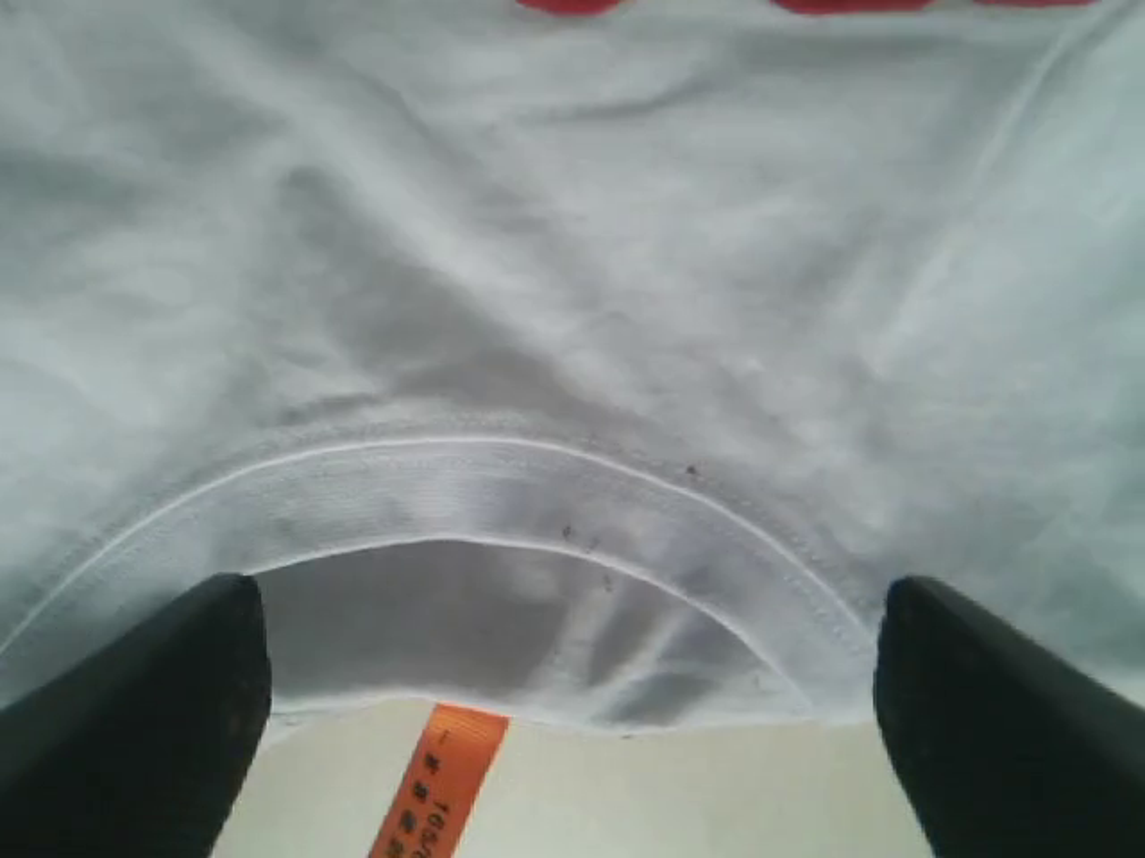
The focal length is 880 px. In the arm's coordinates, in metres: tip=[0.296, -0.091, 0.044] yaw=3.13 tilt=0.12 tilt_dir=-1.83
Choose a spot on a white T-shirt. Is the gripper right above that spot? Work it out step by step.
White T-shirt: pixel (575, 353)
Spot straight below the gripper: (555, 489)
Offset right in the image ~ 0.004 m
Offset up in the image ~ 0.027 m
Image right, in the arm's axes = (cos(yaw), sin(yaw)) = (cos(3.13), sin(3.13)) = (-1.000, 0.012)
Image up, in the arm's axes = (-sin(yaw), cos(yaw)) = (-0.012, -1.000)
Move = offset right * image right + offset up * image up = 0.004 * (-1.000, 0.012) + 0.027 * (-0.012, -1.000) = (-0.004, -0.027) m
Target = tip + move = (0.296, -0.091) + (-0.004, -0.027) = (0.292, -0.118) m
Length of the move = sqrt((-0.004)**2 + (-0.027)**2) = 0.027 m
Lined up (within 0.02 m)? 0.027 >= 0.02, so no
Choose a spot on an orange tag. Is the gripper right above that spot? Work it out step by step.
Orange tag: pixel (458, 742)
Spot straight below the gripper: (555, 489)
Offset right in the image ~ -0.017 m
Offset up in the image ~ -0.047 m
Image right, in the arm's axes = (cos(yaw), sin(yaw)) = (cos(3.13), sin(3.13)) = (-1.000, 0.012)
Image up, in the arm's axes = (-sin(yaw), cos(yaw)) = (-0.012, -1.000)
Move = offset right * image right + offset up * image up = -0.017 * (-1.000, 0.012) + (-0.047) * (-0.012, -1.000) = (0.018, 0.047) m
Target = tip + move = (0.296, -0.091) + (0.018, 0.047) = (0.314, -0.044) m
Length of the move = sqrt(0.018**2 + 0.047**2) = 0.050 m
Lined up (within 0.02 m)? 0.050 >= 0.02, so no
